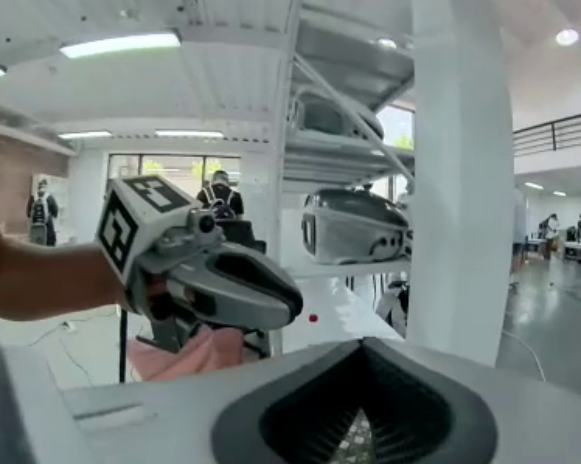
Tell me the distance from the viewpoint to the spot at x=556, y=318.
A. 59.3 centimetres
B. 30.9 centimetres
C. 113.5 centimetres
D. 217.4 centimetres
C
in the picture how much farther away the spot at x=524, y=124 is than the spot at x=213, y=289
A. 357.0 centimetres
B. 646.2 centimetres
A
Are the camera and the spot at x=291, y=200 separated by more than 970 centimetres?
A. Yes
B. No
B
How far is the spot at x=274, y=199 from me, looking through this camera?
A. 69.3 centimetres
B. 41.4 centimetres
A
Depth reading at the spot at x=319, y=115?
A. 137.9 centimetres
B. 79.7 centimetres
B
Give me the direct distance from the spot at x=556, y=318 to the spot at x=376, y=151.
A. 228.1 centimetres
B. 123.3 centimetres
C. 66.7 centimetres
A
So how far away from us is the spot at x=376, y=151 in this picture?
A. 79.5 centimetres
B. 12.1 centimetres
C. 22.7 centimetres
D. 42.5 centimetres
A
